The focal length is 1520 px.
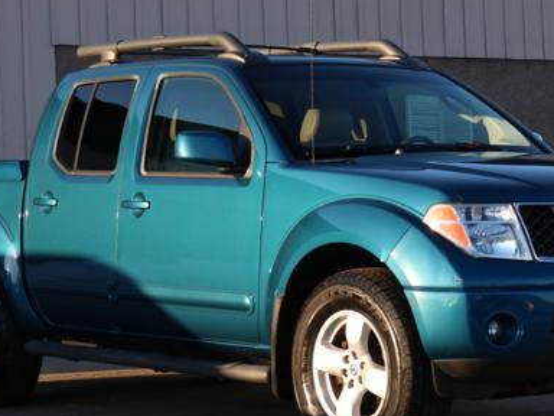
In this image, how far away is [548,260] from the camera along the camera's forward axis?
6.18m

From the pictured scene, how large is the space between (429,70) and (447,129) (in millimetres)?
740

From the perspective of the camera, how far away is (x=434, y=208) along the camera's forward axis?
243 inches

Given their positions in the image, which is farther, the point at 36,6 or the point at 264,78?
the point at 36,6

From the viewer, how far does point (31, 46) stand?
1507 cm

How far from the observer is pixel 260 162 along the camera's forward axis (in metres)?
7.11

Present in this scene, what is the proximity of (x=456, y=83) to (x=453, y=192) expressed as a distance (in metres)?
2.18

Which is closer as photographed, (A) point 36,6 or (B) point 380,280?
(B) point 380,280

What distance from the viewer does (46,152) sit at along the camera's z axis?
28.1ft

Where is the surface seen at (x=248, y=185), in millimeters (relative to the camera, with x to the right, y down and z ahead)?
(-132, -105, 7124)

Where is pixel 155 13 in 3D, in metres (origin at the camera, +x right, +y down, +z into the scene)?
(-1.27, -2.02, 15.81)

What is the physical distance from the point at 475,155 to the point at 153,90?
1.78 m

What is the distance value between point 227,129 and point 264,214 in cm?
66

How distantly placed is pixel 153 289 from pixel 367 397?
4.85 ft

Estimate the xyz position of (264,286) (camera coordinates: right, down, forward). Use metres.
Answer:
(-0.06, 0.36, 6.95)

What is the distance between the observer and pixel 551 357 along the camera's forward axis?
241 inches

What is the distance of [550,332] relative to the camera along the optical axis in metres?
6.08

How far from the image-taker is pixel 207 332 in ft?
24.1

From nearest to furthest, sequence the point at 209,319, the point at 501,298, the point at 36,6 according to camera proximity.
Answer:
the point at 501,298, the point at 209,319, the point at 36,6

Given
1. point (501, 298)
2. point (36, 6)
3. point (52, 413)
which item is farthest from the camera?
point (36, 6)

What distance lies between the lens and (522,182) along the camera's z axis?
632cm

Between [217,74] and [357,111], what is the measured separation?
2.37 ft

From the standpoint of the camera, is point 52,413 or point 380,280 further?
point 52,413
